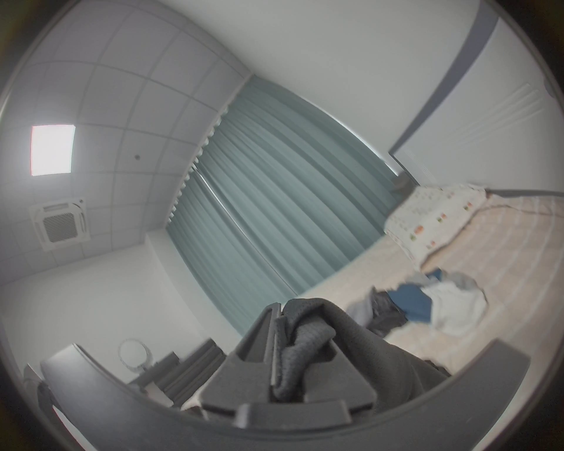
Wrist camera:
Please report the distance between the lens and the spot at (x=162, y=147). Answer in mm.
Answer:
~1581 mm
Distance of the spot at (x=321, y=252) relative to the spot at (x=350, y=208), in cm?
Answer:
~54.4 cm
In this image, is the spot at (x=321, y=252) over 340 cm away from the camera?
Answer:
no
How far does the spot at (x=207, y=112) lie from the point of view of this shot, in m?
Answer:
~1.664 m
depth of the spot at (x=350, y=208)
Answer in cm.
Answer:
~141.7 cm
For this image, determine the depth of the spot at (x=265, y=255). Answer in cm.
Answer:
~188.5 cm
